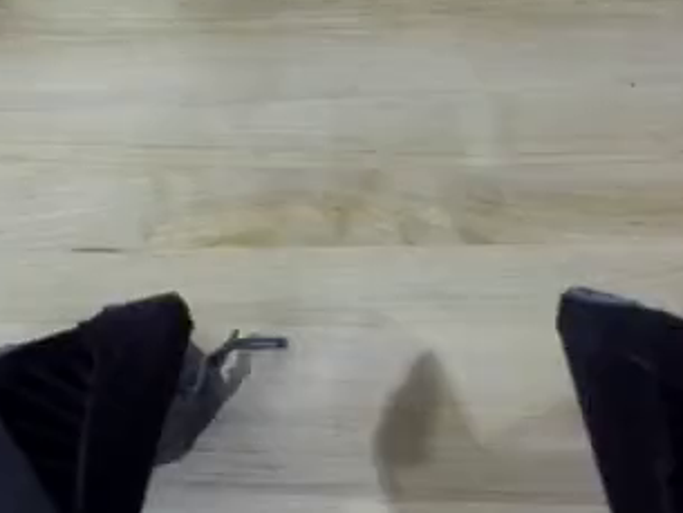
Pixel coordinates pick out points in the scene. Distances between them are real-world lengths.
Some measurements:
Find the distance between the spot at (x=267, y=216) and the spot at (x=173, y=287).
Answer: About 6.9cm.
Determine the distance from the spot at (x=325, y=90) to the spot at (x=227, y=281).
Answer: About 12.8cm.
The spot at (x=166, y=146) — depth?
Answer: About 50.3cm.
